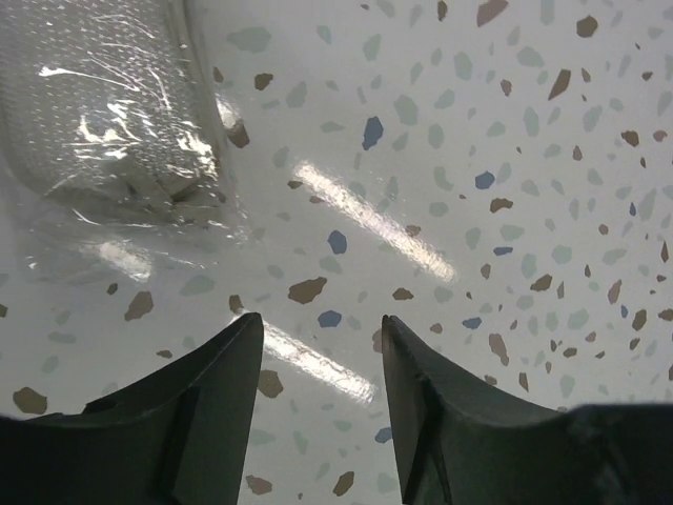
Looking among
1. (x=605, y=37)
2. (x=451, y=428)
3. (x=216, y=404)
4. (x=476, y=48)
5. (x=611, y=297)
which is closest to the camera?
(x=451, y=428)

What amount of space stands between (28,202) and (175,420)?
20.5 centimetres

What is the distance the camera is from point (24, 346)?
227mm

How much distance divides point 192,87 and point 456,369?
16.6cm

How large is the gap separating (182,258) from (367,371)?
0.472 feet

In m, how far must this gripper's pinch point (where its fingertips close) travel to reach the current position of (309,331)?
0.12

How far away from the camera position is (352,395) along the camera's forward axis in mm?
285

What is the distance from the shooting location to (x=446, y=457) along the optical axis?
0.06 meters

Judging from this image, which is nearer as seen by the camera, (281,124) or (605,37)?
(281,124)

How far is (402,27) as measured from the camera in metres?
0.26

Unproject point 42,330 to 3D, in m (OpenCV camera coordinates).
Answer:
(-0.170, 0.042, 0.228)

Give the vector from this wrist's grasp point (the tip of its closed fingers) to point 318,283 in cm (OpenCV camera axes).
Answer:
(-0.8, -0.7, 11.8)

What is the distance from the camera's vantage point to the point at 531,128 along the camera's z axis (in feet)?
0.96

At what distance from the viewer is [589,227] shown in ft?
1.04

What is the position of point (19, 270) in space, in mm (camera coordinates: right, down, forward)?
(-177, 8, 221)

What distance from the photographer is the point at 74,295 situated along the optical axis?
23.0 centimetres

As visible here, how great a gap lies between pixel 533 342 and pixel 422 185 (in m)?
0.16

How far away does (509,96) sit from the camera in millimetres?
283

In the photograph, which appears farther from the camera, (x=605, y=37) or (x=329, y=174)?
(x=605, y=37)

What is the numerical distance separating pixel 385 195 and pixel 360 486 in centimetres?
21.1

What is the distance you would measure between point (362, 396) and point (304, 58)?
0.22 m

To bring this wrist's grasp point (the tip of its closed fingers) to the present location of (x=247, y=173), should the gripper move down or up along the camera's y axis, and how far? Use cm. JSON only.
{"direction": "up", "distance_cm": 7.4}

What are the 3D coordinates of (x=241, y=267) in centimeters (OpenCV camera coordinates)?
(-6.3, 0.7, 25.2)

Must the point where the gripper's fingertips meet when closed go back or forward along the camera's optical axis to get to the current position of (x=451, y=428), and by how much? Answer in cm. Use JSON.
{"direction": "back", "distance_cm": 8.8}

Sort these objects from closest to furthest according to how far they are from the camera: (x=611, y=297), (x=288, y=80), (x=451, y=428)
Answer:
(x=451, y=428) → (x=288, y=80) → (x=611, y=297)

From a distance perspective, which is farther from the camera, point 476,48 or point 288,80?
point 476,48

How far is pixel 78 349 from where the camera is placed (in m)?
0.23
